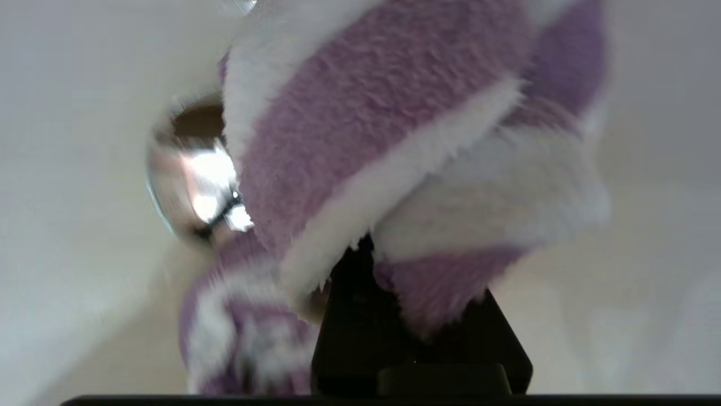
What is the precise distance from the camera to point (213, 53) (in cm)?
15.5

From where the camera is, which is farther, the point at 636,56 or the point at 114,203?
the point at 114,203

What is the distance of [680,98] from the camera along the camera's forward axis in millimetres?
142

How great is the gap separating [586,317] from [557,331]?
1.5 cm

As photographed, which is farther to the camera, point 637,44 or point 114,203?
point 114,203

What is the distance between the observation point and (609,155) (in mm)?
155

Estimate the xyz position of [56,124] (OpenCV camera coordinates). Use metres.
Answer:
(-0.141, -0.039, 0.169)

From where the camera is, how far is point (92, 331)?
0.198 meters

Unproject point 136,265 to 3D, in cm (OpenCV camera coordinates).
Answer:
(-11.6, 2.9, 18.9)

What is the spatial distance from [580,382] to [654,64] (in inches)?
6.01

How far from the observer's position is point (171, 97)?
16.1cm

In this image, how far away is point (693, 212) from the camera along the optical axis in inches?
6.08

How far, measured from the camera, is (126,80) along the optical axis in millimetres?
161

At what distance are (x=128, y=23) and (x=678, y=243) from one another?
0.255 m

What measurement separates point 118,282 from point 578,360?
9.48 inches

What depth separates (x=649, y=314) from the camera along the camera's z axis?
0.171 meters
